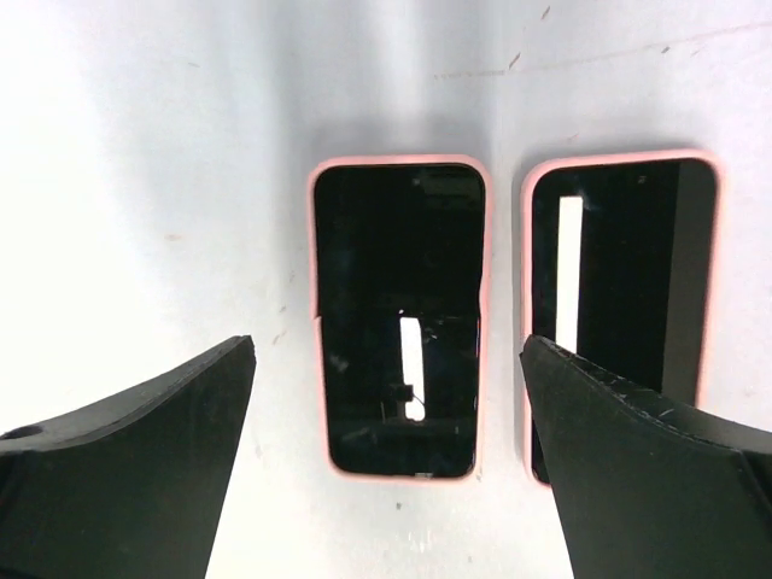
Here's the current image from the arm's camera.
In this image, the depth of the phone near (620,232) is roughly 186 millimetres.
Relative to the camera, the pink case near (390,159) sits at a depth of 186 millimetres.
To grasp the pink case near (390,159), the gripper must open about 76 millimetres.
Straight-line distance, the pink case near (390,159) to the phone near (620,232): 95 millimetres.
